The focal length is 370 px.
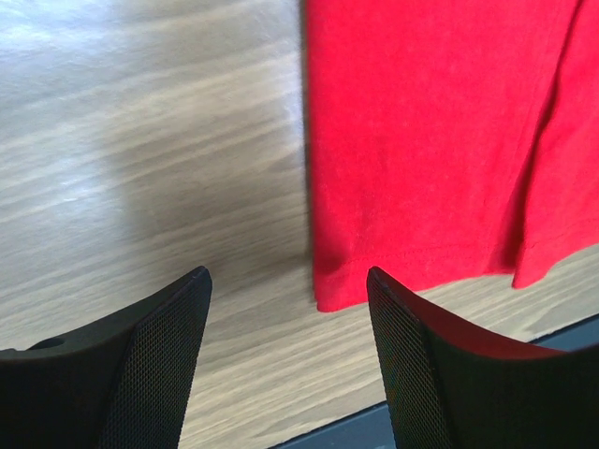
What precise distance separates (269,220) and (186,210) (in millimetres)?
32

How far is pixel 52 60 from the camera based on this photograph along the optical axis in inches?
4.03

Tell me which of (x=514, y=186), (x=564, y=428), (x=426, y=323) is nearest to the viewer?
(x=564, y=428)

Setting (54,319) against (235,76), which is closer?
(235,76)

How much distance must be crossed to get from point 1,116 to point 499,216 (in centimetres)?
20.1

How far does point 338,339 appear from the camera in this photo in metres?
0.196

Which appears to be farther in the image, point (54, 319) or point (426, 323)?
point (54, 319)

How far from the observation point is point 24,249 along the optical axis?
0.127 metres

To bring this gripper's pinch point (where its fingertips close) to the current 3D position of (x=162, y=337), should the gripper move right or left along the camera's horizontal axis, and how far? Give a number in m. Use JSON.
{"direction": "left", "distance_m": 0.031}

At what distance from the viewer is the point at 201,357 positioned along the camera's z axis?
0.175m

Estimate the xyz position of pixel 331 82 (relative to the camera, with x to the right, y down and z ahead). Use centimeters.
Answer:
(1.0, -5.0, 12.4)

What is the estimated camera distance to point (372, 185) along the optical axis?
14.9 centimetres

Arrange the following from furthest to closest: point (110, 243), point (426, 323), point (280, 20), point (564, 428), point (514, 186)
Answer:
point (514, 186) > point (110, 243) > point (280, 20) > point (426, 323) > point (564, 428)

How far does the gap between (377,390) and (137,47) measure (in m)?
0.222

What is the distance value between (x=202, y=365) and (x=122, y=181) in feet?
0.327

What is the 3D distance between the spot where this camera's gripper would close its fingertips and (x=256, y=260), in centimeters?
1.5

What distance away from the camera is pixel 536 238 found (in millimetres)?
186

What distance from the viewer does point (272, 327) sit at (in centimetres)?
17.8

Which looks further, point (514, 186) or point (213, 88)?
point (514, 186)

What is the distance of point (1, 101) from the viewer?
10.4 centimetres

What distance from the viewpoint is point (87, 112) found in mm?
111

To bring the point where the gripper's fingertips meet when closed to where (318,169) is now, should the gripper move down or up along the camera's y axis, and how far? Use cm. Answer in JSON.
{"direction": "up", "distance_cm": 4.1}

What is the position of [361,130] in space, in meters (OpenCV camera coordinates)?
(0.022, -0.036, 0.136)

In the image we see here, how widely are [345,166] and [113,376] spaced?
4.05 inches

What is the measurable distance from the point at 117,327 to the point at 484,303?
7.90 inches

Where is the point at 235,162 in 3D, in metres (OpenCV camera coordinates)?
(-0.024, -0.024, 0.132)

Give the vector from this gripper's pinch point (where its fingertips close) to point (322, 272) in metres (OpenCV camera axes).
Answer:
(0.016, 0.001, 0.016)
